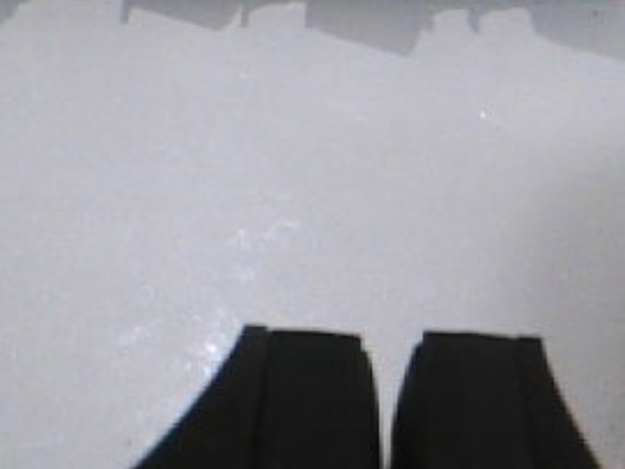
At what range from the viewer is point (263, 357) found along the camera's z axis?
0.352 ft

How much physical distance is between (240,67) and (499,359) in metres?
0.471

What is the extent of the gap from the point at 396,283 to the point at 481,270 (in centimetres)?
3.8

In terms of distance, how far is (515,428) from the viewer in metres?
0.098

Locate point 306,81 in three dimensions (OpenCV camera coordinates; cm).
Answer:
(-0.3, -7.6, 56.0)

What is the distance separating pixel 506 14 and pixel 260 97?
144mm

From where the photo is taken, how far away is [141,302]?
475mm

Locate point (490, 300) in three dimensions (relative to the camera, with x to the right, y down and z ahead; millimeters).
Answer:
(75, 28, 474)

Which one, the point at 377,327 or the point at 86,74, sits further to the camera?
the point at 86,74

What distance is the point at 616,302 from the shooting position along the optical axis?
0.473 metres

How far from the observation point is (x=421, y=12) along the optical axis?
0.593 metres

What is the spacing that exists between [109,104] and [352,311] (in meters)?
0.168

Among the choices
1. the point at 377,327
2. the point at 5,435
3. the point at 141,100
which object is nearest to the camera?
the point at 5,435

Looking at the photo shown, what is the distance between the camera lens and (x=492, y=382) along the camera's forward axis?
10.4cm

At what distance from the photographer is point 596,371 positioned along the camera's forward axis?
45.1 centimetres

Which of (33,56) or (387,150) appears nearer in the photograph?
(387,150)

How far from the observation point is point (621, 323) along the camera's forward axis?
1.528 ft

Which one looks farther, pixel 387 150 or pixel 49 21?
pixel 49 21

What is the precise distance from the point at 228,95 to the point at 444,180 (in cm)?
11.7

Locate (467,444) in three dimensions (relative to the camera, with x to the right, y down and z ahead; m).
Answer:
(0.013, 0.018, 0.095)

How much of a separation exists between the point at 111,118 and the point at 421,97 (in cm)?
15.0

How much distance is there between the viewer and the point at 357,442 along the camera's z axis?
3.78 inches

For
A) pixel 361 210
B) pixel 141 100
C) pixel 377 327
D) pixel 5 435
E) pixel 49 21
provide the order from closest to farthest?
1. pixel 5 435
2. pixel 377 327
3. pixel 361 210
4. pixel 141 100
5. pixel 49 21
